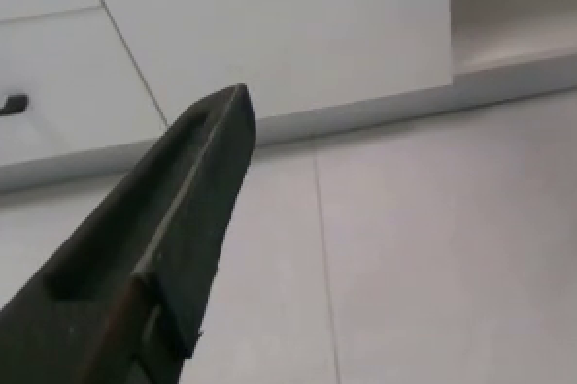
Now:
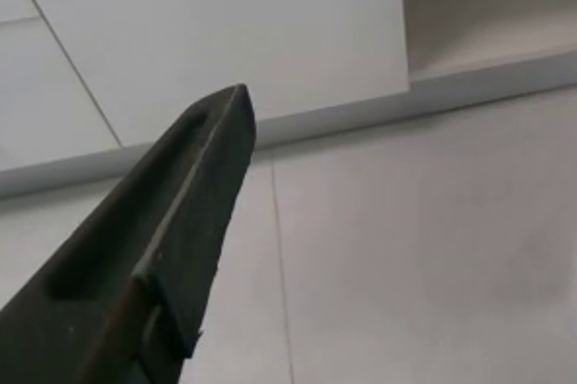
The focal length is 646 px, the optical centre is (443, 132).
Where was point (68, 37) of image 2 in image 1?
[127, 27]
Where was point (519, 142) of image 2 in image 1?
[560, 138]
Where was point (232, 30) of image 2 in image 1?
[283, 21]
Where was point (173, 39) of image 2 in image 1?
[227, 30]
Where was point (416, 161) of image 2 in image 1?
[458, 155]
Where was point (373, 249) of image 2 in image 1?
[416, 240]
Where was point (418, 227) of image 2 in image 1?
[460, 220]
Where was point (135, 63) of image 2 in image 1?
[188, 52]
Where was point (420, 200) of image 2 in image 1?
[462, 193]
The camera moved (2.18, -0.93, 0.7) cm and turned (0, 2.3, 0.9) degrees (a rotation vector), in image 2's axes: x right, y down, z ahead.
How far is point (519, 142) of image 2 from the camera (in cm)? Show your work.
Same point in image 1: (560, 138)
Lens distortion: small
Without the rotation = (560, 138) rotated by (0, -2.3, -0.9) degrees = (533, 136)
Disparity in x = 533 - 519 = 14 px
Pixels from centre = 533 - 443 = 90 px
Depth = (focal length × move right - pixels from centre × move ahead) / disparity = (646 × 2.18 - 90 × 0.7) / 14 = (1408.28 - 63) / 14 = 1345.28 / 14 = 96.1 cm
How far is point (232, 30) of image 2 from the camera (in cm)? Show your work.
Same point in image 1: (283, 21)
Lens distortion: small
Without the rotation = (283, 21) rotated by (0, -2.3, -0.9) degrees = (253, 23)
Disparity in x = 253 - 232 = 21 px
Pixels from centre = 253 - 443 = -190 px
Depth = (focal length × move right - pixels from centre × move ahead) / disparity = (646 × 2.18 - (-190) × 0.7) / 21 = (1408.28 - (-133)) / 21 = 1541.28 / 21 = 73.4 cm
